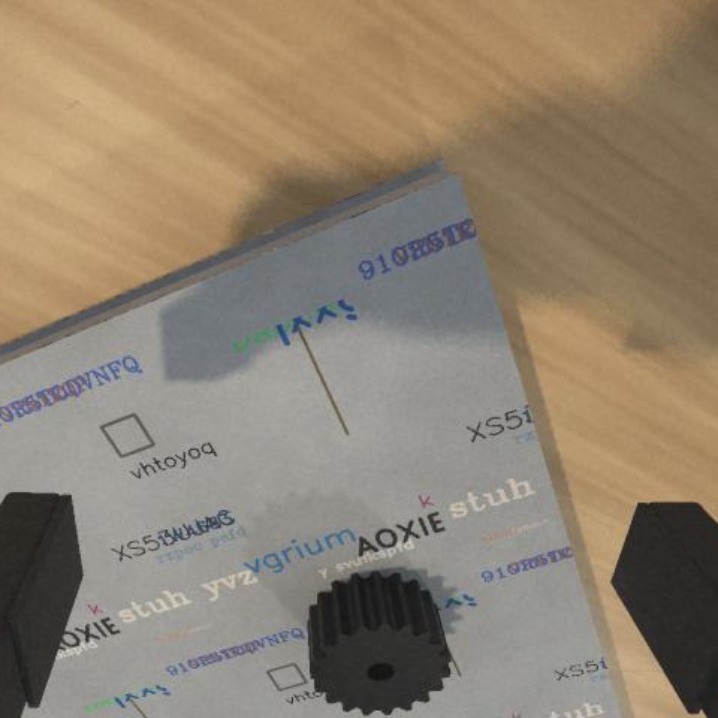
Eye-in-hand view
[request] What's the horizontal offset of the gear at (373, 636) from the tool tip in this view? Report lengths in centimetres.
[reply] 1.1cm right.
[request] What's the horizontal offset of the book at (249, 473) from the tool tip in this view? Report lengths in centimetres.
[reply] 1.7cm left.
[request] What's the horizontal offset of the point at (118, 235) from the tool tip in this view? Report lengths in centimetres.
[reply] 4.3cm left.
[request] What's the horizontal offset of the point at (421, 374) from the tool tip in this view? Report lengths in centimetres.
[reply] 1.9cm right.
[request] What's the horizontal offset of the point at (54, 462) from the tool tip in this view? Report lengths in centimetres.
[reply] 6.0cm left.
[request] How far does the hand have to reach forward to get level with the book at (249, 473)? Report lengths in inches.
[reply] 1.8in.
